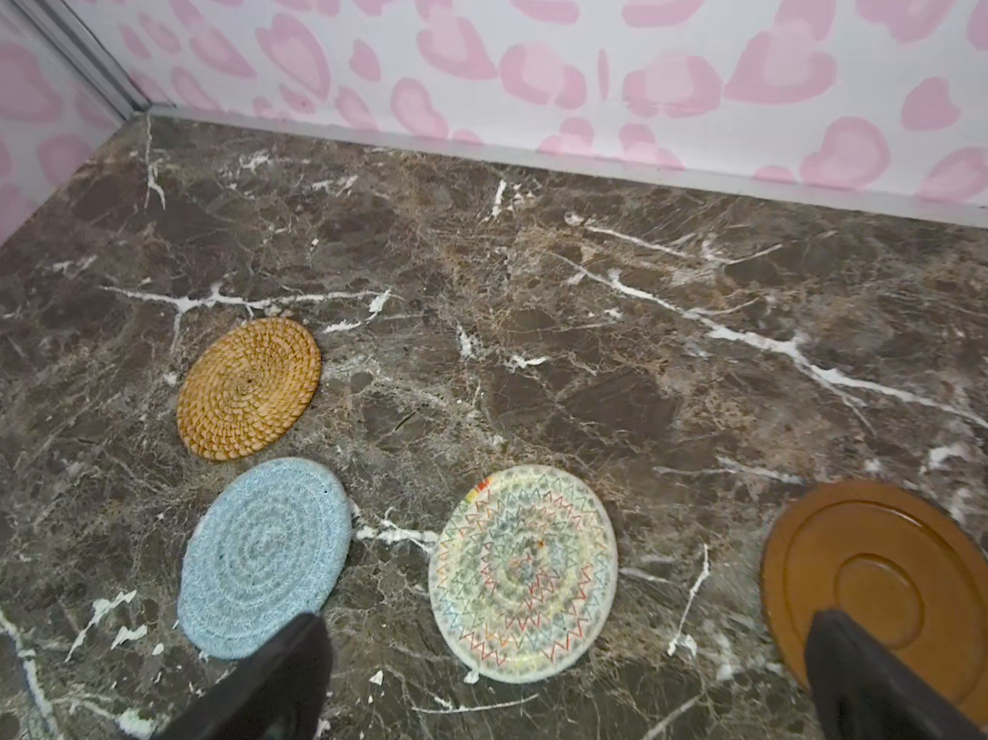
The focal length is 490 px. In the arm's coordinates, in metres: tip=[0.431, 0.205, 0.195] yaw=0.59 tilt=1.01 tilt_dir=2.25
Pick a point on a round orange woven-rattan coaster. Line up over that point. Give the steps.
Round orange woven-rattan coaster: at (251, 381)
Going straight down, the gripper lands at: (614, 658)
Gap right in the image ≈ -0.254 m
Gap up in the image ≈ 0.167 m
Image right, in the arm's axes = (cos(yaw), sin(yaw)) = (cos(0.59), sin(0.59)) = (0.831, 0.556)
Image up, in the arm's axes = (-sin(yaw), cos(yaw)) = (-0.556, 0.831)
Move = gap right × image right + gap up × image up = -0.254 × (0.831, 0.556) + 0.167 × (-0.556, 0.831) = (-0.304, -0.002) m
Goal = tip + move = (0.431, 0.205) + (-0.304, -0.002) = (0.127, 0.203) m
Distance to move = √((-0.304)² + (-0.002)²) = 0.304 m
Already lined up (within 0.02 m)? 0.304 ≥ 0.02, so no
